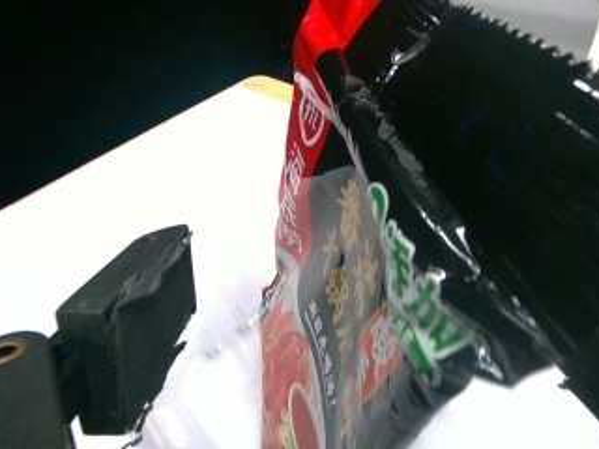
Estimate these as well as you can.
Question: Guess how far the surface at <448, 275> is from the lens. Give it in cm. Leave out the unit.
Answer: 6.0

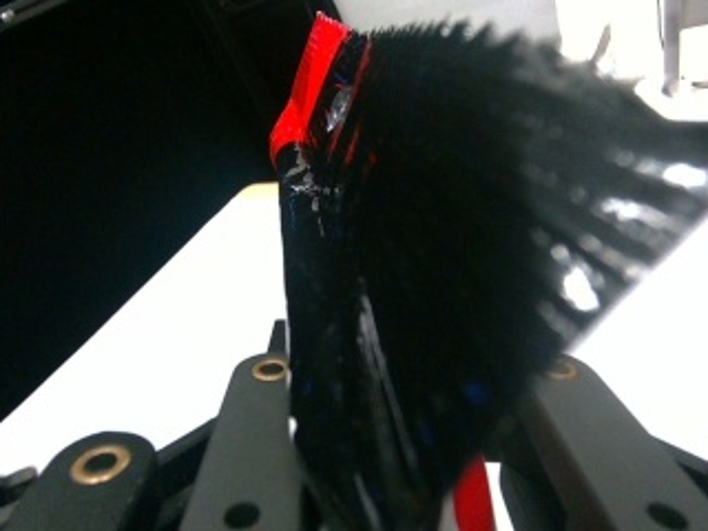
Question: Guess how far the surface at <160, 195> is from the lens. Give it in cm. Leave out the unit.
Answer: 126.1

